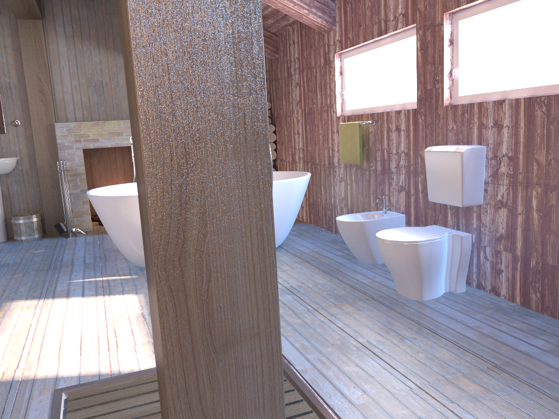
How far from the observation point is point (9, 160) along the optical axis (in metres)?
5.30

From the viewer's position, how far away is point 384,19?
12.2ft

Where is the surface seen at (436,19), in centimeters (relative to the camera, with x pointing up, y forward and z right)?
(125, 317, 103)

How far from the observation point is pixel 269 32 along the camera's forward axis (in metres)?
5.81

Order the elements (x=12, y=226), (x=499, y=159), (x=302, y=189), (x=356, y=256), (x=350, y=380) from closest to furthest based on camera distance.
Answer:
(x=350, y=380) < (x=499, y=159) < (x=356, y=256) < (x=302, y=189) < (x=12, y=226)

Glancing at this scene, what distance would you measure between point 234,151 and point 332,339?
1.73 metres

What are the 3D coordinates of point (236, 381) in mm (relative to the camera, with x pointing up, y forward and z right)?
(-372, 1046, -93)

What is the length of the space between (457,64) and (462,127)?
0.42 metres

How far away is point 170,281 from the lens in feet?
3.17

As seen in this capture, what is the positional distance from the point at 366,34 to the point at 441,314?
7.93 ft

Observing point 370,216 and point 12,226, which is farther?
point 12,226

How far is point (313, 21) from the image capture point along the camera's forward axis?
445 cm

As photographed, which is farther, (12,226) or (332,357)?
(12,226)

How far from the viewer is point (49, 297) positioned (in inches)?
134

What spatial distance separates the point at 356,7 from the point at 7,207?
14.7ft

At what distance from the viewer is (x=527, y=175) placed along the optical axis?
263 cm

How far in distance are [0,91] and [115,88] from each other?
125 cm

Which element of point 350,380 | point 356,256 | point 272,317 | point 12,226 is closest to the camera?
point 272,317

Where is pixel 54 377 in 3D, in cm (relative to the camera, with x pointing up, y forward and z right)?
(-78, 224, -104)

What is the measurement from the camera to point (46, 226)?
5786 mm

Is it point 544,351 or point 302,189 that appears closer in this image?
point 544,351

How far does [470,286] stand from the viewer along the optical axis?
314cm

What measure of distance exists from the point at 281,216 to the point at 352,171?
0.82m
